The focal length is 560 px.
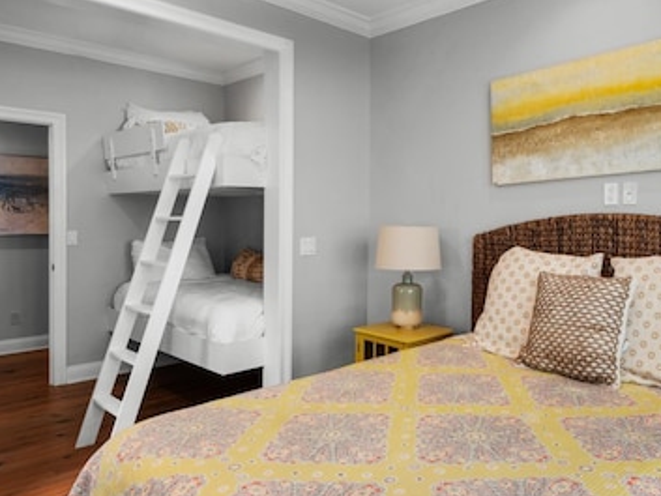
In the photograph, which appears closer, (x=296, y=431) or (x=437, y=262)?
(x=296, y=431)

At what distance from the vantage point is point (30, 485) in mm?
3057

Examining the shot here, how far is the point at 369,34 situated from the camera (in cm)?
378

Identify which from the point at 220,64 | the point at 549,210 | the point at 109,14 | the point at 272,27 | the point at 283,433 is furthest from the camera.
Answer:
the point at 220,64

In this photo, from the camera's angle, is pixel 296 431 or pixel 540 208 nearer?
pixel 296 431

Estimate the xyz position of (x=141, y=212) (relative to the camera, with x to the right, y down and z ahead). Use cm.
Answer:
(-159, -32, 526)

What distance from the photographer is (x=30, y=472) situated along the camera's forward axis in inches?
126

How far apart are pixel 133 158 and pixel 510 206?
2955 mm

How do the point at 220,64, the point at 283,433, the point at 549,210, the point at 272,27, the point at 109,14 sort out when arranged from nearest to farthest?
the point at 283,433
the point at 549,210
the point at 272,27
the point at 109,14
the point at 220,64

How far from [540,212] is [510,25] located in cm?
104

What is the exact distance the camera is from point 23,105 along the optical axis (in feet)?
15.5

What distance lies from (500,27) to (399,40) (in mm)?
795

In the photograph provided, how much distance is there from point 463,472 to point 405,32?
9.52 feet

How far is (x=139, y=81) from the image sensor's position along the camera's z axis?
516cm

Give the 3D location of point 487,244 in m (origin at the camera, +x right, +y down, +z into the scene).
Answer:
(0.87, -0.02, 2.99)

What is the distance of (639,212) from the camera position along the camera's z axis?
239cm

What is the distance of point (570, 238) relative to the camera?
2586 mm

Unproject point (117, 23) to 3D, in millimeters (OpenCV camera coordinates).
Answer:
(-1446, -1575, 4215)

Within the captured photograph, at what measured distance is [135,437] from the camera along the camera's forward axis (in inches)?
69.0

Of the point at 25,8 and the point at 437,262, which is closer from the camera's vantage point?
the point at 437,262

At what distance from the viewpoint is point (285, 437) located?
1.68 metres

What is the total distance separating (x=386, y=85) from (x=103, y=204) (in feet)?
8.91

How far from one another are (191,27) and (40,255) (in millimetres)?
3857
